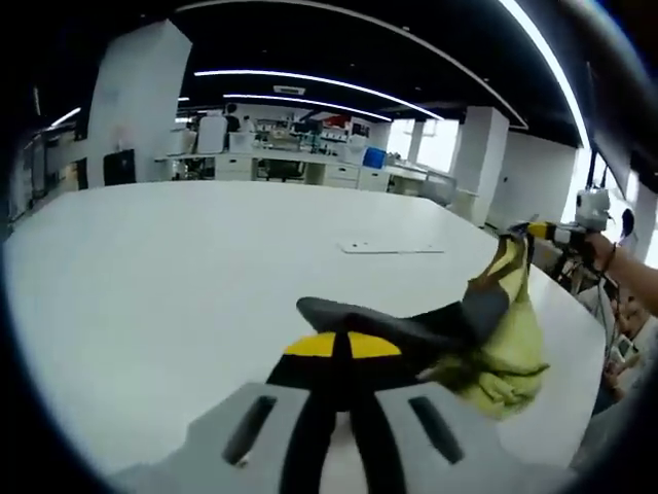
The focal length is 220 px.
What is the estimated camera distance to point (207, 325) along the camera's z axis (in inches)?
8.29

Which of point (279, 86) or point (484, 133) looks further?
point (279, 86)

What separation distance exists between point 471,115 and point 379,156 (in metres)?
2.872

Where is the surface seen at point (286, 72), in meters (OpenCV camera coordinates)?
(-1.105, -3.581, 3.426)

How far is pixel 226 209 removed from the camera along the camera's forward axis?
0.544 m

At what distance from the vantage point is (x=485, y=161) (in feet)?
10.642

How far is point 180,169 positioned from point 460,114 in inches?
225.81

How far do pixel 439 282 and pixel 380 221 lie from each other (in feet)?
1.034

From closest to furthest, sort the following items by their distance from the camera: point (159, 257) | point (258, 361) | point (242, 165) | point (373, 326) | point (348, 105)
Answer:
point (373, 326) → point (258, 361) → point (159, 257) → point (242, 165) → point (348, 105)

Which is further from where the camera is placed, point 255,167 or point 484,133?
point 484,133

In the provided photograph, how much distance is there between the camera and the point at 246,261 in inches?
13.69

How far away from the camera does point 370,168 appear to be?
241.9cm

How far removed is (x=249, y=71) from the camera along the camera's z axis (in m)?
3.184

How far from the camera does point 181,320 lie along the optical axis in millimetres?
203

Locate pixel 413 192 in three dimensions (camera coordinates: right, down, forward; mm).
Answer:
(1082, -727, 2958)

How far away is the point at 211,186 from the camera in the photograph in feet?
2.410

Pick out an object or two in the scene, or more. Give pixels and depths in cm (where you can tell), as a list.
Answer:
- flat pale sheet [391,247]: 50.5 cm
- garment [483,340]
- white table [155,277]: 24.9 cm

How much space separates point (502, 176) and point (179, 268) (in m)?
5.417
